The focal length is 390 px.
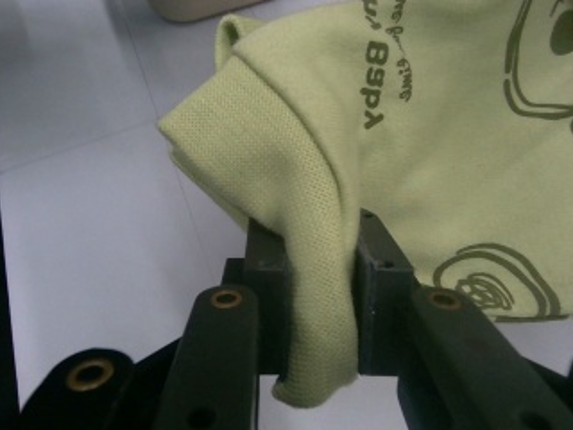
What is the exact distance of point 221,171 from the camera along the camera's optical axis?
0.287ft

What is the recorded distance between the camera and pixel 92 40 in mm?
285

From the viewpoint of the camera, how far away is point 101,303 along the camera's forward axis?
20.5cm

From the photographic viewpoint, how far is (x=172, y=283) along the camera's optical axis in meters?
0.209

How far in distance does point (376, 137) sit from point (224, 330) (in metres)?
0.082

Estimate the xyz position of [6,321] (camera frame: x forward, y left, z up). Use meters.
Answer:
(0.221, 0.164, -0.062)

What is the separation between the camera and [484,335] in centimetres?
6.2

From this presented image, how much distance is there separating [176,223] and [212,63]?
123mm

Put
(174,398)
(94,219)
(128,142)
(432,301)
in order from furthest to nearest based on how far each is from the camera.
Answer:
(128,142), (94,219), (432,301), (174,398)

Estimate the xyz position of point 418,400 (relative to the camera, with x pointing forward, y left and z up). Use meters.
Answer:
(0.067, -0.022, -0.032)

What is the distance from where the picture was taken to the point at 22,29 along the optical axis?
0.290m

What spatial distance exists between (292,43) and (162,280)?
0.159 metres

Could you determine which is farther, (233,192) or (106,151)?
(106,151)

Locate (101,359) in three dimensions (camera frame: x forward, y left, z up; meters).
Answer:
(0.059, 0.029, -0.022)

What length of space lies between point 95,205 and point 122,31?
0.478 feet

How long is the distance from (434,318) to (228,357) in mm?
35

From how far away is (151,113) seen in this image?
256 millimetres

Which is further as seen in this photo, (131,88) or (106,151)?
(131,88)

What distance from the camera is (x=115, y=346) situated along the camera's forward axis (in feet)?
0.642

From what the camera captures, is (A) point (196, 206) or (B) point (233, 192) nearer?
(B) point (233, 192)

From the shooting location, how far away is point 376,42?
0.106m

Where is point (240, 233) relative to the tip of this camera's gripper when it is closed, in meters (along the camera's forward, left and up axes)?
(0.107, 0.031, -0.004)

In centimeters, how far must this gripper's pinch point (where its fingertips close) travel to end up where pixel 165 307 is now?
12.2

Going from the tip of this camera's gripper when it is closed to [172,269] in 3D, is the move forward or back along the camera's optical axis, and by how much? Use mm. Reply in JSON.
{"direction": "forward", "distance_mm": 100}

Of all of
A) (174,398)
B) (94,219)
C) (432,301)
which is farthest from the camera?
(94,219)

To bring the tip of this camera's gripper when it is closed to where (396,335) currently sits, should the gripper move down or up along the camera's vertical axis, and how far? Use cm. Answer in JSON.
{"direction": "down", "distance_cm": 1.8}

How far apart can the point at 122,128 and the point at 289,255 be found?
8.21 inches
